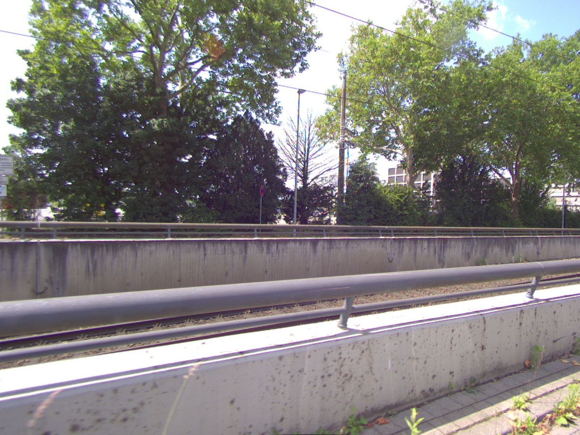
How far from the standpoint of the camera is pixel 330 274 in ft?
38.2

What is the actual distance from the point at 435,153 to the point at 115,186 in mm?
23326

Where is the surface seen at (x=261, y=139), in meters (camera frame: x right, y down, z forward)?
(-1.68, -4.46, 21.36)

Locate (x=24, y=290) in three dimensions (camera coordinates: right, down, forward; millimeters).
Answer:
(-5704, 1514, 8112)

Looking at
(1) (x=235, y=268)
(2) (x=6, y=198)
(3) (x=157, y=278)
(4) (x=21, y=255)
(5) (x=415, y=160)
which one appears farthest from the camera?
(5) (x=415, y=160)

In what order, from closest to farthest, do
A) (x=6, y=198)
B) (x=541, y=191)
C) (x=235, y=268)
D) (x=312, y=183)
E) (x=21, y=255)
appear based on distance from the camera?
(x=21, y=255) → (x=235, y=268) → (x=6, y=198) → (x=312, y=183) → (x=541, y=191)

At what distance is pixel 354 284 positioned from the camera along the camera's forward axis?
11.1 m

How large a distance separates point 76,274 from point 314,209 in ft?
60.0

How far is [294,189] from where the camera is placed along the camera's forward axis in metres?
22.4

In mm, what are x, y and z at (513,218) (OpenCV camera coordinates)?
(22553, 50, 34423)

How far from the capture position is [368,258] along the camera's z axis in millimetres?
12327

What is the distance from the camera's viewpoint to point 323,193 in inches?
941

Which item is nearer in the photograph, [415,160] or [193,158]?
[193,158]

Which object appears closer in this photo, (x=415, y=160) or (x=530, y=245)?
(x=530, y=245)

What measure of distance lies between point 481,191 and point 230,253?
28.0m

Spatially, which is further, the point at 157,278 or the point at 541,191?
the point at 541,191

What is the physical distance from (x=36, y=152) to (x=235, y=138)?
9.53m

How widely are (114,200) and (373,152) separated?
20988 mm

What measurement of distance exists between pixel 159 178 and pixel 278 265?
11090 mm

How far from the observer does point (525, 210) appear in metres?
35.1

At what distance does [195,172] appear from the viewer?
804 inches

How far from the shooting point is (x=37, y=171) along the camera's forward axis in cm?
1777

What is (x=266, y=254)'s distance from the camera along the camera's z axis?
34.7ft
